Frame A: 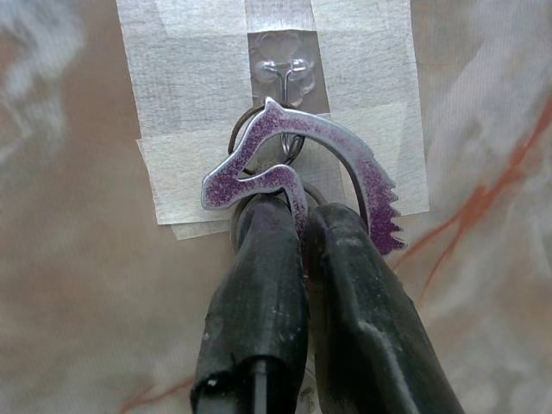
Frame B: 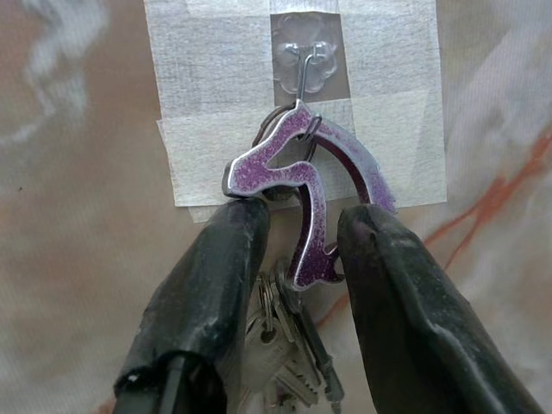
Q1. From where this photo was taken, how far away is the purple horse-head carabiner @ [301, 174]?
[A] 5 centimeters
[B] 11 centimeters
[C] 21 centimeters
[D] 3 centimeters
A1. [B] 11 centimeters

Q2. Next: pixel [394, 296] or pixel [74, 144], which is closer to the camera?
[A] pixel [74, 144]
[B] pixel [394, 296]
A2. [B] pixel [394, 296]

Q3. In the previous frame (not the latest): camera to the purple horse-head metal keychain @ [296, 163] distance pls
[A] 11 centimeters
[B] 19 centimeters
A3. [A] 11 centimeters

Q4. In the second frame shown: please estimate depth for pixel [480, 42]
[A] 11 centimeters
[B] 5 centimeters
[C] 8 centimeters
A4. [A] 11 centimeters

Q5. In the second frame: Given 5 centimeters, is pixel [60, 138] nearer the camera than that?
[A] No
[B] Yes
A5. [A] No

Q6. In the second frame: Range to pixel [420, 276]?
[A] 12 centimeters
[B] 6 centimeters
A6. [B] 6 centimeters

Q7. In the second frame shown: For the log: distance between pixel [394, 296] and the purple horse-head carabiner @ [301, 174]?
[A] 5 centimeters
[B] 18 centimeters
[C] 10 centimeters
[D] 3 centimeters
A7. [A] 5 centimeters

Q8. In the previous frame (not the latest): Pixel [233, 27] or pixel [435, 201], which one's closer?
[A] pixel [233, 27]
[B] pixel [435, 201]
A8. [A] pixel [233, 27]

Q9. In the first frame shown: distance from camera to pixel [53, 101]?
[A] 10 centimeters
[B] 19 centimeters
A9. [A] 10 centimeters

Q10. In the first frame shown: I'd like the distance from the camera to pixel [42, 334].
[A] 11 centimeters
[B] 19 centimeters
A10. [A] 11 centimeters

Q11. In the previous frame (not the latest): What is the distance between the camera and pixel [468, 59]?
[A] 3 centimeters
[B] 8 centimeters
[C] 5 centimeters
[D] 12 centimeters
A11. [D] 12 centimeters

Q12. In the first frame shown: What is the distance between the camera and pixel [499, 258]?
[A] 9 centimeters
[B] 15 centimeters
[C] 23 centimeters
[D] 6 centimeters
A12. [B] 15 centimeters

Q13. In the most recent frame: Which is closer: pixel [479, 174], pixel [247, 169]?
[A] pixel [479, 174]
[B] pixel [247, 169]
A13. [B] pixel [247, 169]

